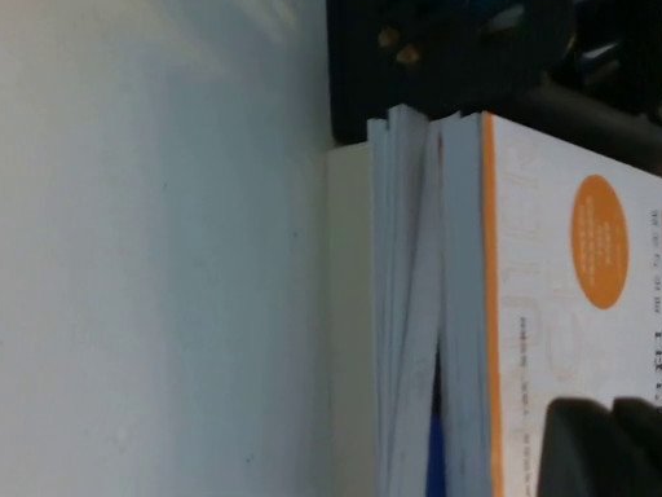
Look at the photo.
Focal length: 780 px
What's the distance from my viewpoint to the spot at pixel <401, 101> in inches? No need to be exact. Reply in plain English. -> In camera coordinates, the spot at pixel <401, 101> has a depth of 12 inches.
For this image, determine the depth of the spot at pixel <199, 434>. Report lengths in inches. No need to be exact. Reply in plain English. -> From the look of it, the spot at pixel <199, 434> is 11 inches from the camera.
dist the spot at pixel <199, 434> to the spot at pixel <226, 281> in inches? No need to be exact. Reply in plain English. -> As the crow flies, the spot at pixel <199, 434> to the spot at pixel <226, 281> is 2 inches.
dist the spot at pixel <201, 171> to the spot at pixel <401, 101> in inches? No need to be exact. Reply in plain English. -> The distance separating the spot at pixel <201, 171> and the spot at pixel <401, 101> is roughly 3 inches.
